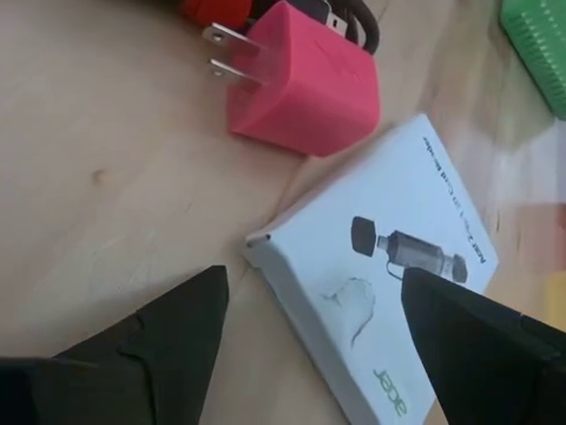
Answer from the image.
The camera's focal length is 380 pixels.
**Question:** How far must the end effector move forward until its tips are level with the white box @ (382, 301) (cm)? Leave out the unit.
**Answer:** 0.8

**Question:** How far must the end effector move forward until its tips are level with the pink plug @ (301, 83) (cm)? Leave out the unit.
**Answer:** 0.7

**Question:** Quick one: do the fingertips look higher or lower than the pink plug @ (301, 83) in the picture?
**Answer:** lower

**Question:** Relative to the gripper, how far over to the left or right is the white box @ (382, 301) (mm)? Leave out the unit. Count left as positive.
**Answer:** -22

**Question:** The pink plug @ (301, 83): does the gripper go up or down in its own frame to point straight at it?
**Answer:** up

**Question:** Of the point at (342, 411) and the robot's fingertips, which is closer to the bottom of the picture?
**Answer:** the point at (342, 411)

